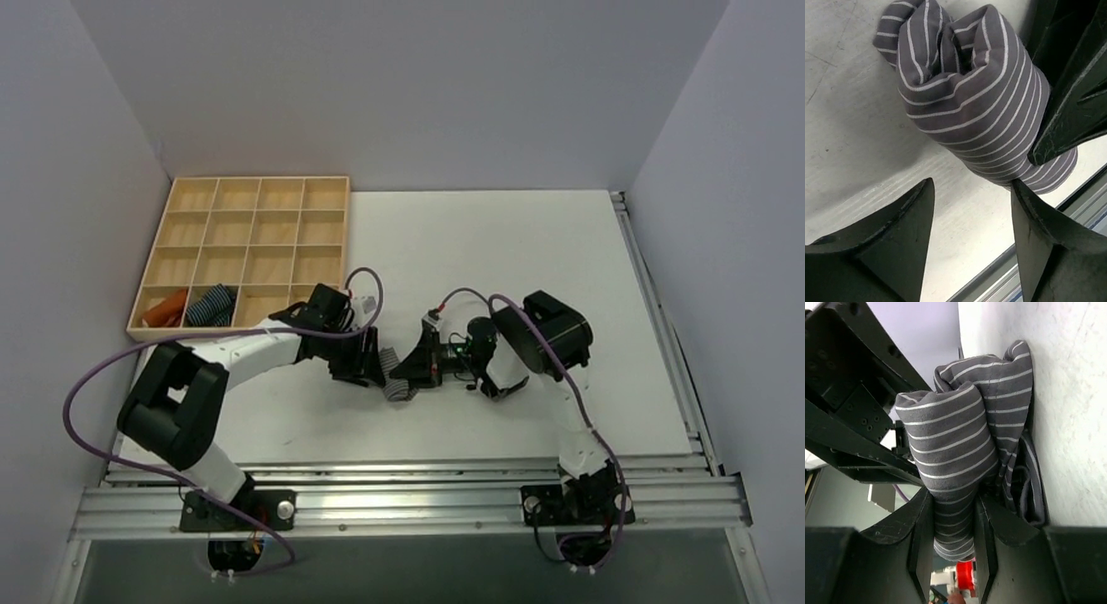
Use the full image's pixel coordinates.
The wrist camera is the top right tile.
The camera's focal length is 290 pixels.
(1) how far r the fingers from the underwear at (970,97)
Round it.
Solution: 0.05m
